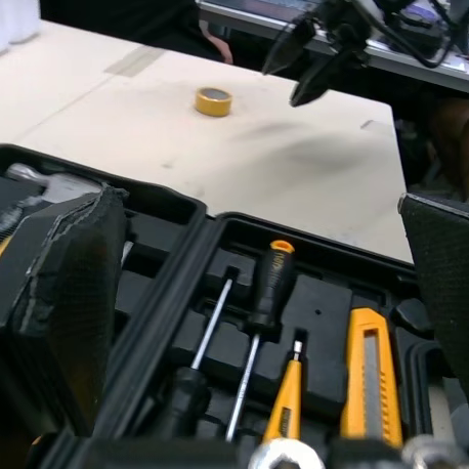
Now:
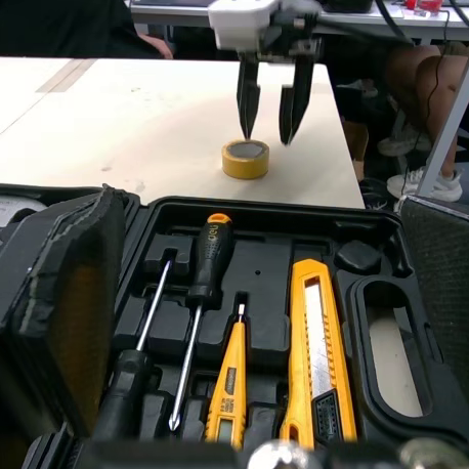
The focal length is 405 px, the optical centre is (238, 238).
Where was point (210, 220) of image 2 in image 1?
[274, 246]
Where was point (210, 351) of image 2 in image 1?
[266, 386]
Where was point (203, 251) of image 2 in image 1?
[266, 277]
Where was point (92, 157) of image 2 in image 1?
[155, 150]
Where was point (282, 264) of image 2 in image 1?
[342, 308]
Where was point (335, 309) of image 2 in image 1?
[392, 368]
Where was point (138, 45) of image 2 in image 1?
[201, 42]
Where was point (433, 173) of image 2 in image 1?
hidden
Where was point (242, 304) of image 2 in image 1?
[299, 342]
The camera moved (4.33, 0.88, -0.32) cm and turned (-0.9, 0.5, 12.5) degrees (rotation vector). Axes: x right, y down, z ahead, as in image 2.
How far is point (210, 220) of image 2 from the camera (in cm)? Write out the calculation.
Same point in image 1: (274, 246)
Lens distortion: small
Without the rotation = (274, 246) rotated by (0.9, -0.5, -12.5) degrees = (271, 232)
Shift in x = 271 - 210 = 61 px
Pixels from centre = 271 - 238 = 33 px
Depth = (focal length · move right - pixels from centre · move ahead) / shift = (405 · 4.33 - 33 · (-0.32)) / 61 = (1753.65 - (-10.56)) / 61 = 1764.21 / 61 = 28.9 cm
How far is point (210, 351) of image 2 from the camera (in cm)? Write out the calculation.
Same point in image 1: (266, 386)
Lens distortion: small
Without the rotation = (266, 386) rotated by (0.9, -0.5, -12.5) degrees = (293, 370)
Shift in x = 293 - 210 = 83 px
Pixels from centre = 293 - 238 = 55 px
Depth = (focal length · move right - pixels from centre · move ahead) / shift = (405 · 4.33 - 55 · (-0.32)) / 83 = (1753.65 - (-17.6)) / 83 = 1771.25 / 83 = 21.3 cm
